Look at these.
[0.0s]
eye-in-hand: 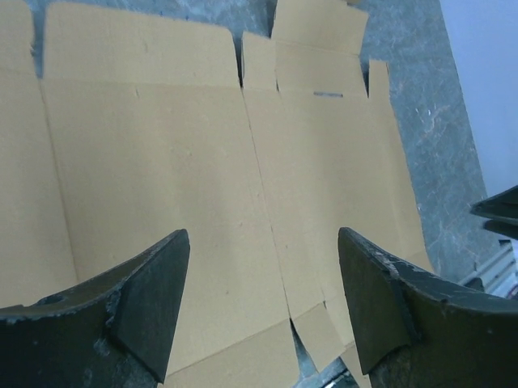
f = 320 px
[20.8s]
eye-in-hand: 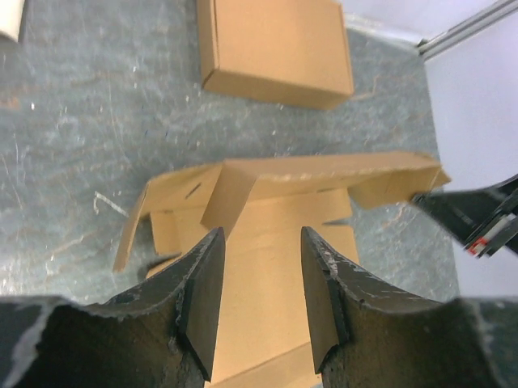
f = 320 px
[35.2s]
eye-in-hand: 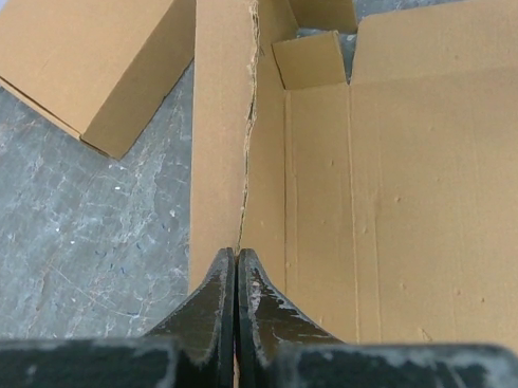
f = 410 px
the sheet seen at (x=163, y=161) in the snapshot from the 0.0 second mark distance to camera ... 0.284 m
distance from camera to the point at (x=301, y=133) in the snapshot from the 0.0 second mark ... 0.391 m
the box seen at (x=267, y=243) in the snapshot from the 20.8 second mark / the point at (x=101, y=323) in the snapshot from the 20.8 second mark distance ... 0.458 m
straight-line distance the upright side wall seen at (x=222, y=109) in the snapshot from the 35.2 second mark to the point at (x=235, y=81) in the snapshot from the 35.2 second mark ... 0.013 m
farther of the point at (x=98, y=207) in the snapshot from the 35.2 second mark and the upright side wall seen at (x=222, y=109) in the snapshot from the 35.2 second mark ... the point at (x=98, y=207) in the snapshot from the 35.2 second mark
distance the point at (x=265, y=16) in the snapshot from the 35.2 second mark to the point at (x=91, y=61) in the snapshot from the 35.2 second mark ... 0.176 m
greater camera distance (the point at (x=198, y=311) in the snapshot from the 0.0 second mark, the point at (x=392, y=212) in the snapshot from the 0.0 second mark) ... the point at (x=392, y=212) in the snapshot from the 0.0 second mark
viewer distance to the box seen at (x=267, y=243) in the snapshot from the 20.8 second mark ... 0.495 m
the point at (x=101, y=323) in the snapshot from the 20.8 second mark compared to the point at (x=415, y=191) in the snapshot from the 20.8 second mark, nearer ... the point at (x=101, y=323) in the snapshot from the 20.8 second mark
